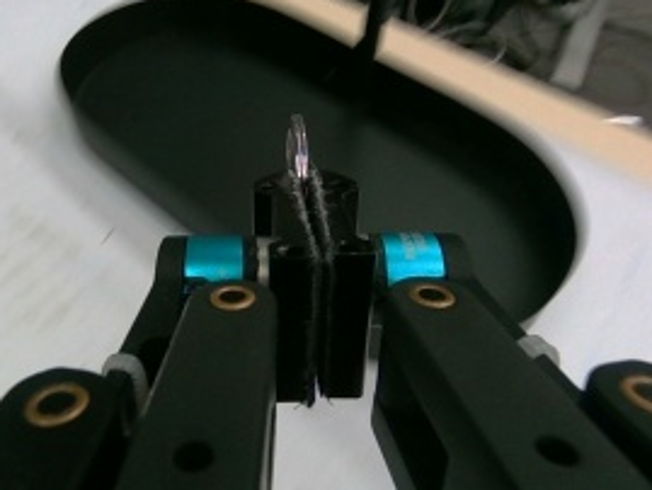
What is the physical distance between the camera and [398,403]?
0.272ft

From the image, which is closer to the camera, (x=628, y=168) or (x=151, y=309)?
(x=151, y=309)

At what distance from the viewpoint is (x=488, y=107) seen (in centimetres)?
36.3

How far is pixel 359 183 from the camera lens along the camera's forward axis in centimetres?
28.9

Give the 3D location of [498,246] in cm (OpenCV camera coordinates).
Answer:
(8.4, 0.1, 27.3)

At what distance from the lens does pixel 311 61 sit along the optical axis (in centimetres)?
33.5

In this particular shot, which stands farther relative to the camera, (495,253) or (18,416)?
(495,253)

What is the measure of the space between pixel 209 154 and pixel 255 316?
0.763 ft

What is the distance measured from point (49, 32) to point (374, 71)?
229mm

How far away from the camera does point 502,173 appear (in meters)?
0.294

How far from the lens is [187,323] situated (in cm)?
6.9

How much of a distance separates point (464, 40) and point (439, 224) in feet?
5.019

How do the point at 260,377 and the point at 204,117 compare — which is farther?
the point at 204,117

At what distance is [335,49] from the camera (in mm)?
321

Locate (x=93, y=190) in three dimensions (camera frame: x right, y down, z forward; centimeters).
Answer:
(-12.2, -2.9, 26.4)

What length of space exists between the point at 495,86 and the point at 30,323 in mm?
330

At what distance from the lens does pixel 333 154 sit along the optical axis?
0.986 ft

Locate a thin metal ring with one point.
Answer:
[299,146]
